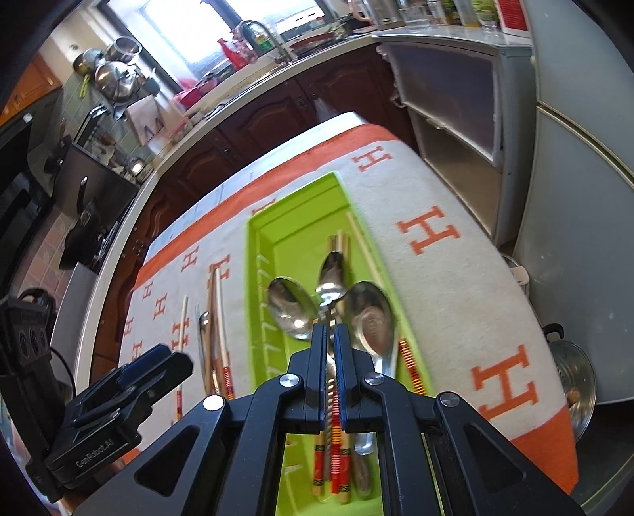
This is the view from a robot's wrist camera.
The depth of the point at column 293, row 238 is 28 centimetres.
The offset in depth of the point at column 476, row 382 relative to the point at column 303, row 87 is -60 centimetres.
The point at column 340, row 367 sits 9 centimetres from the camera.
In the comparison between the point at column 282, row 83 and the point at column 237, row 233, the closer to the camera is the point at column 237, row 233.
